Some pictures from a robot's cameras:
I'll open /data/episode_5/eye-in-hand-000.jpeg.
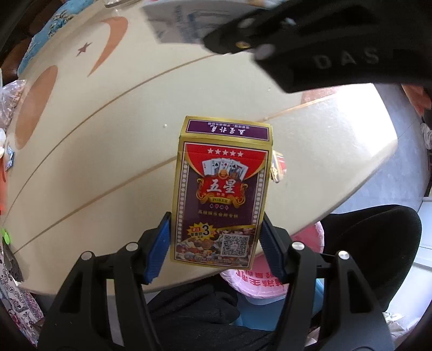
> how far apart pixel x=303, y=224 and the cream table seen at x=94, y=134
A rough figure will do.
11 inches
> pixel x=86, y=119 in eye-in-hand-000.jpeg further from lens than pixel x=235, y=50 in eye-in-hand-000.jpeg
Yes
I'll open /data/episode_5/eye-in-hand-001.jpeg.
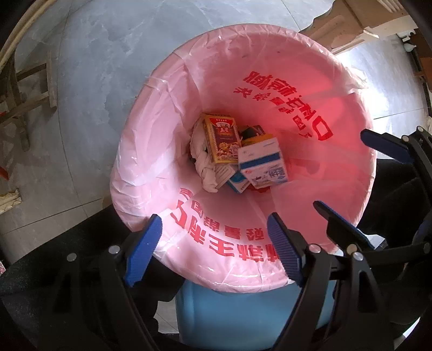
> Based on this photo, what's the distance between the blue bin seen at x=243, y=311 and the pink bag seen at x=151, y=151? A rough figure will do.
10 inches
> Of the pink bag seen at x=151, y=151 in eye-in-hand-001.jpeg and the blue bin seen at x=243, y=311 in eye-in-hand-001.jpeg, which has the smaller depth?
The pink bag
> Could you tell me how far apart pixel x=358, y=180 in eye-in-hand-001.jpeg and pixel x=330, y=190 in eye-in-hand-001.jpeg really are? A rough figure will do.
2 inches
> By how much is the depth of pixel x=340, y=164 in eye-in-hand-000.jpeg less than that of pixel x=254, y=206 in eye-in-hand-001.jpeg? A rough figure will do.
4 inches
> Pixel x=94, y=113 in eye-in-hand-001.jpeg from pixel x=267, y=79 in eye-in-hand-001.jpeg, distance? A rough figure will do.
16 inches
